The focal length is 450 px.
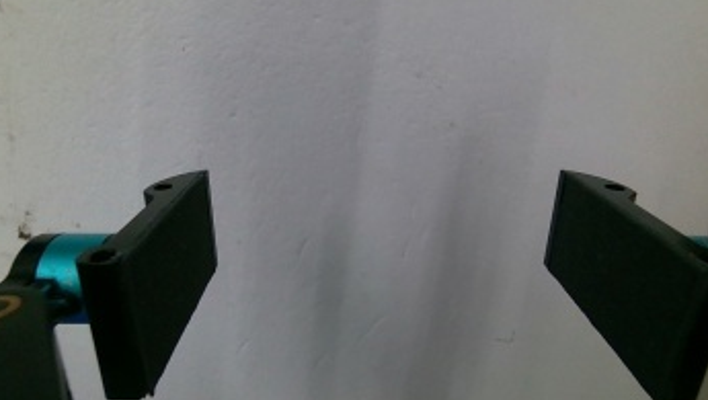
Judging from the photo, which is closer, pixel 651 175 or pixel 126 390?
pixel 126 390

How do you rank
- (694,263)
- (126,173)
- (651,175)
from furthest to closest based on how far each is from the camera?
(126,173), (651,175), (694,263)

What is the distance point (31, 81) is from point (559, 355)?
0.229 meters

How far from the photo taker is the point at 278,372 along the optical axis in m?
0.184

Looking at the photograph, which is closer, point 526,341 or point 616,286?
point 616,286

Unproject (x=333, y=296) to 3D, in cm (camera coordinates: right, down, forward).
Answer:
(-0.8, 3.7, 17.5)

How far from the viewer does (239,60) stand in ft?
0.524

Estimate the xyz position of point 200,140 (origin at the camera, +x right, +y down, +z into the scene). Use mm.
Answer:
(-59, -23, 168)

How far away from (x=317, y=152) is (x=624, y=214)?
0.342ft

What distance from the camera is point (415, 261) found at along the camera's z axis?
168 mm

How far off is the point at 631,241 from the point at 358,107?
99 millimetres

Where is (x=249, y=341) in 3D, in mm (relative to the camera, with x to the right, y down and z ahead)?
(-43, 58, 183)

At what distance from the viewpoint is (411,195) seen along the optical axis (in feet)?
0.536

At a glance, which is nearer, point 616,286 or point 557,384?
point 616,286

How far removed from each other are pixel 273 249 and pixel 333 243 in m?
0.024

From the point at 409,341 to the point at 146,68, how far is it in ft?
0.475

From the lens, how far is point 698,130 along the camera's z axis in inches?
5.84

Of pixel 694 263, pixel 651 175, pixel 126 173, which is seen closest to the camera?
pixel 694 263

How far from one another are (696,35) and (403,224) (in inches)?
4.43

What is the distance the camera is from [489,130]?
0.510ft

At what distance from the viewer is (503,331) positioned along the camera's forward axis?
17.0 centimetres

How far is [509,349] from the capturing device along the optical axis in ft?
0.563

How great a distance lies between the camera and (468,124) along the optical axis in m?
0.156
